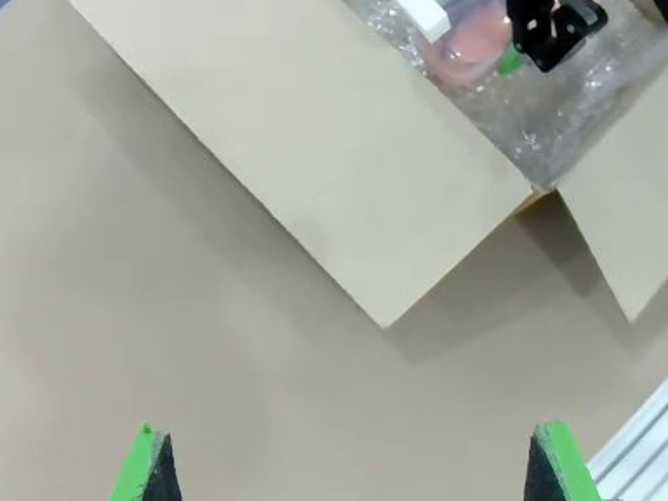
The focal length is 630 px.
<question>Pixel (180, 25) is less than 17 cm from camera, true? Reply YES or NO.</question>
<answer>NO</answer>
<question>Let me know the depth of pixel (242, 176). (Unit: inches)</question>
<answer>16.1 in</answer>
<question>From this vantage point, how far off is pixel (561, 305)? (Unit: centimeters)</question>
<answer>45.4 cm</answer>
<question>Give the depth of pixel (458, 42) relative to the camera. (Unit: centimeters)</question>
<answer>41.4 cm</answer>
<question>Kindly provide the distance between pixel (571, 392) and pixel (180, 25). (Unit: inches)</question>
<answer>15.3 in</answer>
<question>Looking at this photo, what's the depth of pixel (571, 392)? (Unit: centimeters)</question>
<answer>44.5 cm</answer>
